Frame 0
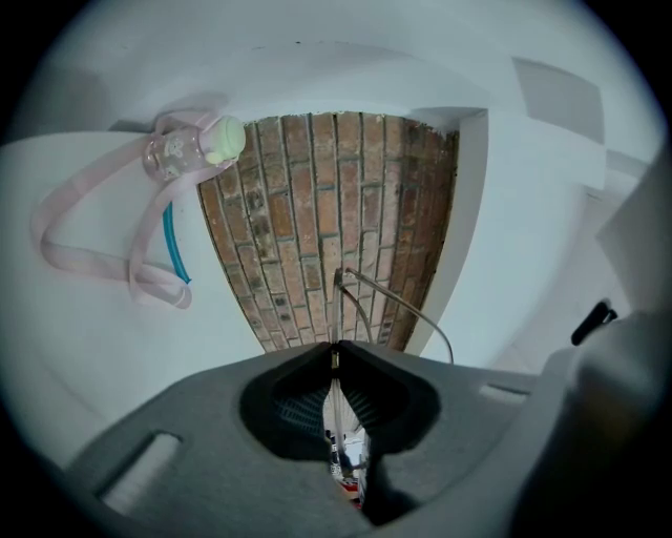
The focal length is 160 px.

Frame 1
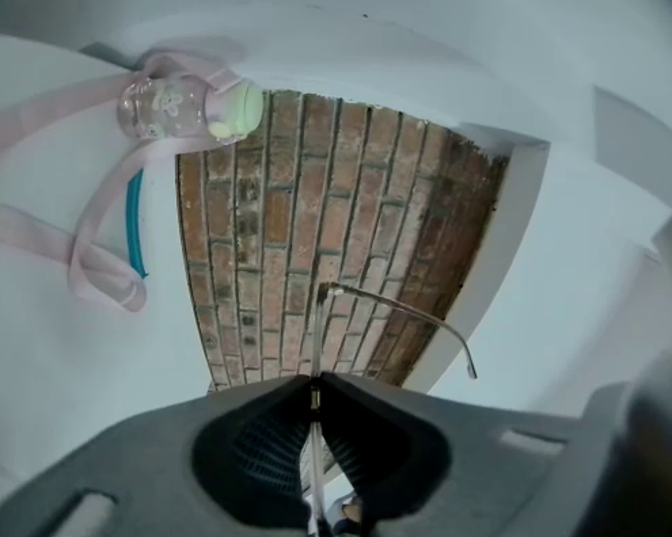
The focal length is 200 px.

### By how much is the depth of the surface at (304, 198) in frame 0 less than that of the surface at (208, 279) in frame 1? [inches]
2.4 inches.

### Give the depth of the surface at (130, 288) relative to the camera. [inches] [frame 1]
Approximately 9.0 inches.

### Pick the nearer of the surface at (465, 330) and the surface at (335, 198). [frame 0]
The surface at (335, 198).

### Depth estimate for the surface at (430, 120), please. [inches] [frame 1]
Approximately 13.8 inches.

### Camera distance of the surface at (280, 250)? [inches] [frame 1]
Approximately 17.0 inches.

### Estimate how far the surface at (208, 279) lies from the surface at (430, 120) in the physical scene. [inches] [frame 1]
Approximately 23.6 inches.

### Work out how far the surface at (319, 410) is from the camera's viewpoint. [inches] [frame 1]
Approximately 3.7 inches.

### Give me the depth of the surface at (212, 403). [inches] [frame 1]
Approximately 2.2 inches.

